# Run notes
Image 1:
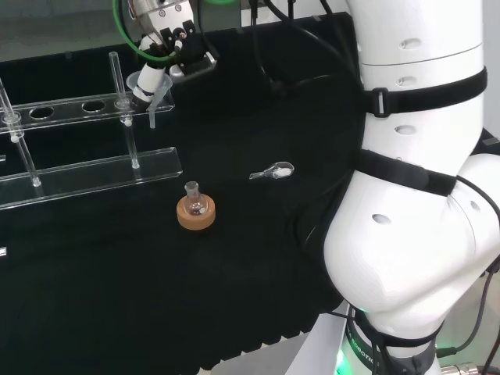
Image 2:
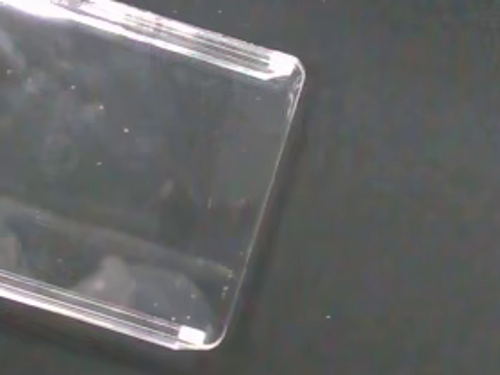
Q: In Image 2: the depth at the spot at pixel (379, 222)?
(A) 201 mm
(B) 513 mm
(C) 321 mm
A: (C) 321 mm
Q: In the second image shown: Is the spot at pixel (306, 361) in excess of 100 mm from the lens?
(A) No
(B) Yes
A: (B) Yes
